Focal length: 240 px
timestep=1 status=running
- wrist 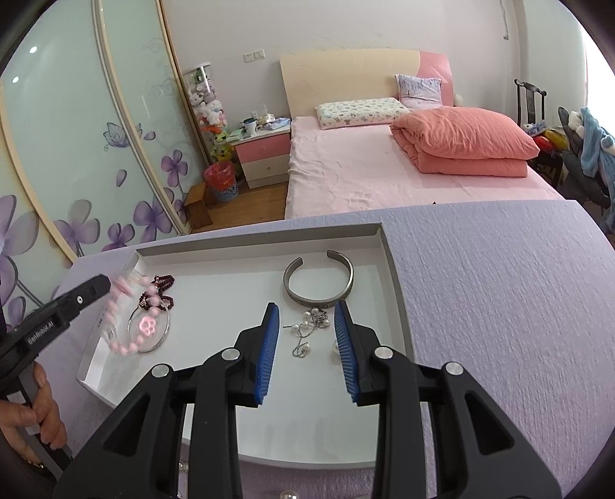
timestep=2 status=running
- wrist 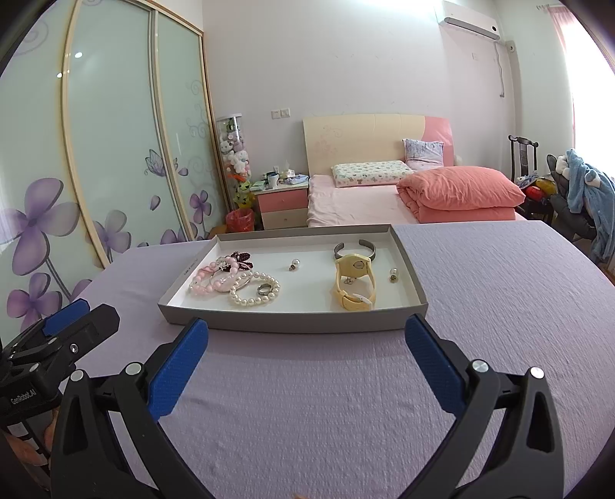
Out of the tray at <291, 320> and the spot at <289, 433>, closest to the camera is the spot at <289, 433>.
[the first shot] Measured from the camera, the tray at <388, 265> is 20.5 cm away.
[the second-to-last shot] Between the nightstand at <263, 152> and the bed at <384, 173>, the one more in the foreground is the bed.
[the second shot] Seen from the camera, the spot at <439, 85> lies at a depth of 168.9 cm.
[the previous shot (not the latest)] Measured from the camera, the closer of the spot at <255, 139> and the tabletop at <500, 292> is the tabletop at <500, 292>.
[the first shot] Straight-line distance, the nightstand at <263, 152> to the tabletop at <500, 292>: 182.0 cm.
